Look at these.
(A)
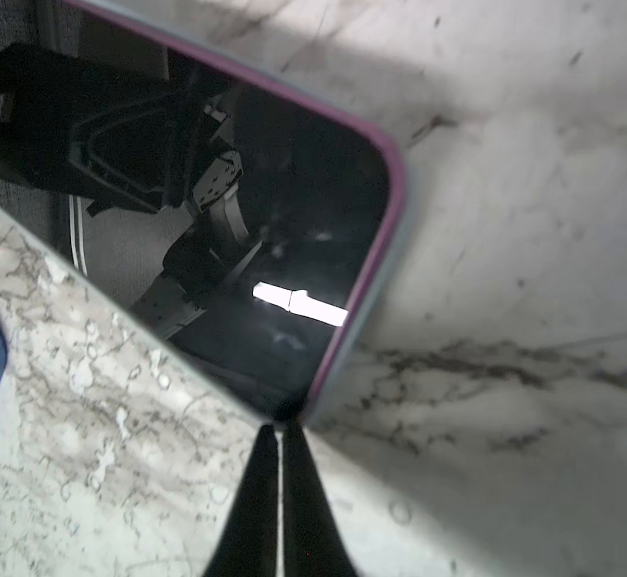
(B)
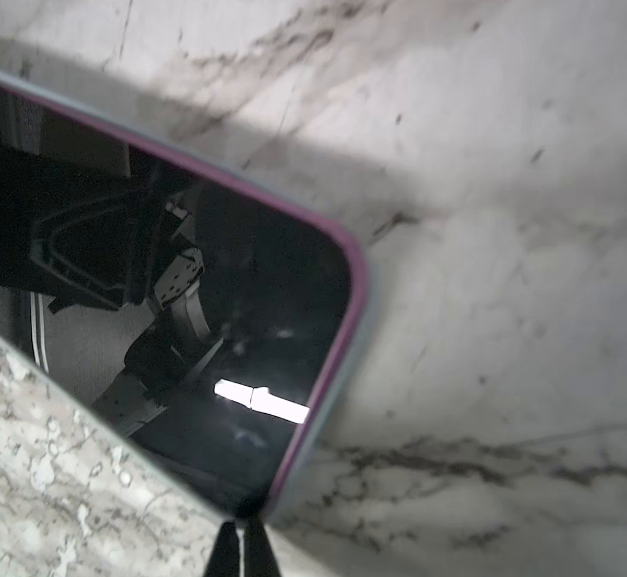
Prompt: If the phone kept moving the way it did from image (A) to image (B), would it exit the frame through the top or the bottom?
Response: the bottom

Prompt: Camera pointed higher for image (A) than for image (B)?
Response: no

